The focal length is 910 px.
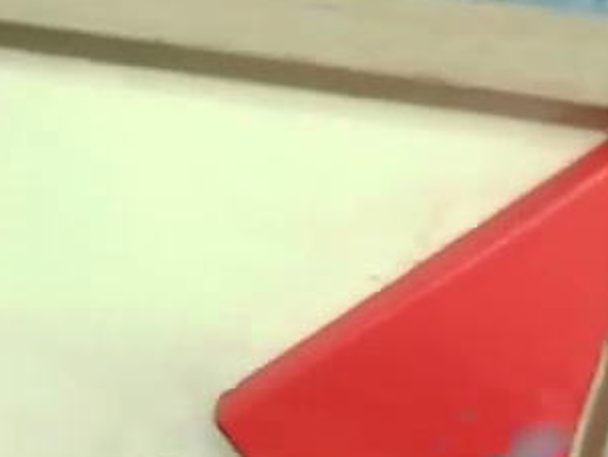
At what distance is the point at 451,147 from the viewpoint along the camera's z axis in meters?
0.121

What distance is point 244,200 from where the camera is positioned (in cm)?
12.2

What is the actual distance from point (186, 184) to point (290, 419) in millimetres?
35

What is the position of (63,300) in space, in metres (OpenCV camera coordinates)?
(-0.034, 0.010, 0.125)

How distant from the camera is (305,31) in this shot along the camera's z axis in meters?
0.110

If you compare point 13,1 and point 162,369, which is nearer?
point 13,1

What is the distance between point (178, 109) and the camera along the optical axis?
0.118 m

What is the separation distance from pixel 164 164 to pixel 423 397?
0.047m

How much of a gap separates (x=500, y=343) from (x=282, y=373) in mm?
29

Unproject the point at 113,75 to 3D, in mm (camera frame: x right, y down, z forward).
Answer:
(-24, -19, 116)

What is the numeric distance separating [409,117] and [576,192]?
2.3cm

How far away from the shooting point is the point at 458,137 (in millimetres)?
120

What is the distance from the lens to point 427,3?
4.32 inches

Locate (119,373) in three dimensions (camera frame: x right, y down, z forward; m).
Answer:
(-0.027, 0.021, 0.129)

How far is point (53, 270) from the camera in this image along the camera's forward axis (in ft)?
0.407

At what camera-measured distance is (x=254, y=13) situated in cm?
11.0

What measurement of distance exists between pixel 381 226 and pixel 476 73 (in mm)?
23

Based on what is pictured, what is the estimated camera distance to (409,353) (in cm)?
12.1

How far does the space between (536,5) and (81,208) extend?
0.063 metres
